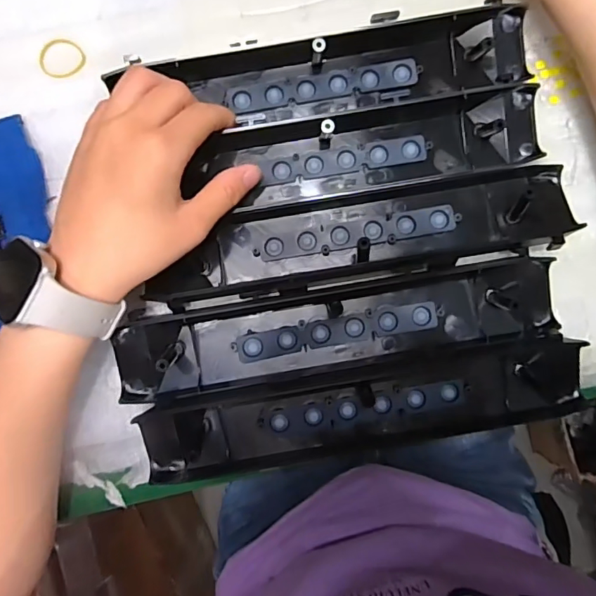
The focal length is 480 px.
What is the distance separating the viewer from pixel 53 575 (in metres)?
0.549

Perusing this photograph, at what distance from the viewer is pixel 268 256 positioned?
1.039ft

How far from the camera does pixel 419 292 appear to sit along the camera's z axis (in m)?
0.310

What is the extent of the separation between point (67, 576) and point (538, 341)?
0.550m

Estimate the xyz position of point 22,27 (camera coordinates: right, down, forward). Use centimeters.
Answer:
(-19.1, -18.8, 33.7)

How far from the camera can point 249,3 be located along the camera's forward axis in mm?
333

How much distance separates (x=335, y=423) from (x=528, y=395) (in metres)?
0.125

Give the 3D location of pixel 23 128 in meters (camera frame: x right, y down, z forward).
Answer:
(-0.184, -0.115, 0.329)

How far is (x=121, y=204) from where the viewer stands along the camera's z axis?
0.247m

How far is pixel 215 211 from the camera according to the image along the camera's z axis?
28.2 cm

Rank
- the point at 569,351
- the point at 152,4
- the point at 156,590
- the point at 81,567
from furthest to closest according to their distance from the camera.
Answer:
the point at 156,590, the point at 81,567, the point at 152,4, the point at 569,351

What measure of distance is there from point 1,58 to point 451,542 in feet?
1.500

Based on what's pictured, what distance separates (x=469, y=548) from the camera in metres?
0.326

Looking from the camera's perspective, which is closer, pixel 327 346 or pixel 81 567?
pixel 327 346

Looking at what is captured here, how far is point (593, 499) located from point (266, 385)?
1.000m

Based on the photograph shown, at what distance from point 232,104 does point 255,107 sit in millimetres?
15

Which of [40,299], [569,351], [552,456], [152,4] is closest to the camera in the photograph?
[40,299]

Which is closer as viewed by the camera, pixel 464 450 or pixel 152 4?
pixel 152 4

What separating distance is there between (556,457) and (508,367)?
30.00 inches

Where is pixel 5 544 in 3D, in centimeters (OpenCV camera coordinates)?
(-15.3, 12.9, 26.4)

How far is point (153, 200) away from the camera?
0.252 meters

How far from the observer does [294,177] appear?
31.9 centimetres

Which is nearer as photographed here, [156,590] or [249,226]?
[249,226]
